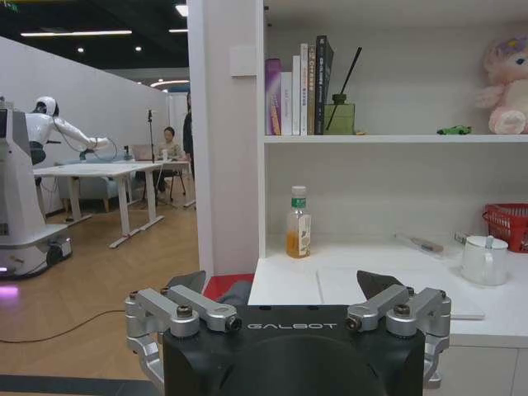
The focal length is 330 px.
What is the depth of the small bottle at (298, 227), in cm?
94.4
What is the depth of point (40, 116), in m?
2.667
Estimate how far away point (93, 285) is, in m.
2.396
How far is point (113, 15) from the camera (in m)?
5.404
